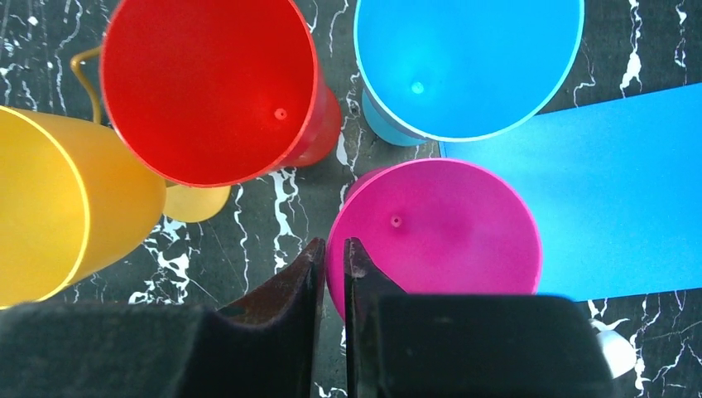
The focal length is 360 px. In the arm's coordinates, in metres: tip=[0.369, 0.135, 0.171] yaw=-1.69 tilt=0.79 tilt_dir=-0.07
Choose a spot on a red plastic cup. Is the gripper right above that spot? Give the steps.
Red plastic cup: pixel (223, 105)
Spot straight below the gripper: (332, 245)
Error right in the image ≈ -0.066 m
Error up in the image ≈ 0.068 m
Image right, in the arm's axes = (cos(yaw), sin(yaw)) = (cos(-1.69), sin(-1.69)) = (-0.119, -0.993)
Image up, in the arm's axes = (-sin(yaw), cos(yaw)) = (0.993, -0.119)
Move = error right × image right + error up × image up = -0.066 × (-0.119, -0.993) + 0.068 × (0.993, -0.119) = (0.075, 0.057) m
Target = tip + move = (0.369, 0.135) + (0.075, 0.057) = (0.444, 0.192) m
Length of the move = √(0.075² + 0.057²) = 0.094 m
Lined up (within 0.02 m)? 0.094 ≥ 0.02, so no
